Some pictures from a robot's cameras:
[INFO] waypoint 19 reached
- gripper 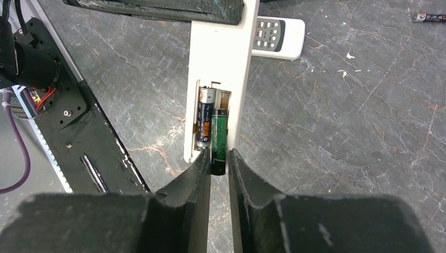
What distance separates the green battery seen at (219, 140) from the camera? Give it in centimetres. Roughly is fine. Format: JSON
{"value_cm": 15}
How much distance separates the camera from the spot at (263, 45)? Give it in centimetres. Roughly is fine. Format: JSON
{"value_cm": 31}
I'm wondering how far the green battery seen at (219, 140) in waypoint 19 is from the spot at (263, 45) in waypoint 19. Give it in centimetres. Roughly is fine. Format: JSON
{"value_cm": 21}
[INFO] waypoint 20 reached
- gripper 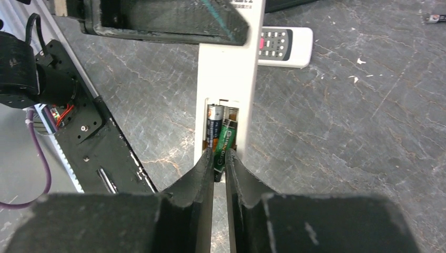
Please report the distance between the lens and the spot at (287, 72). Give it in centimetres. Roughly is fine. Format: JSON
{"value_cm": 32}
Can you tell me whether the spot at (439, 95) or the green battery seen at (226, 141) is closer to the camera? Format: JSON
{"value": "green battery seen at (226, 141)"}
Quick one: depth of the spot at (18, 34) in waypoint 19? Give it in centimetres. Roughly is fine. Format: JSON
{"value_cm": 40}
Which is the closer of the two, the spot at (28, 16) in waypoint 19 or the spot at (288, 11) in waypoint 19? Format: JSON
{"value": "spot at (288, 11) in waypoint 19"}
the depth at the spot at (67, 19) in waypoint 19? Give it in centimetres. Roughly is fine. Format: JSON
{"value_cm": 39}
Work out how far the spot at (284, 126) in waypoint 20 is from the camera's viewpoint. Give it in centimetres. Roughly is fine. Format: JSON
{"value_cm": 32}
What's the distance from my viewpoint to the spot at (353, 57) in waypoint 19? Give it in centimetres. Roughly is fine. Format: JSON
{"value_cm": 31}
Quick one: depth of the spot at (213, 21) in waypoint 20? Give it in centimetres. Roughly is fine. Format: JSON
{"value_cm": 12}
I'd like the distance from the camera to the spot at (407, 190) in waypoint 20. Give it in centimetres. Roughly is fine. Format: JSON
{"value_cm": 28}
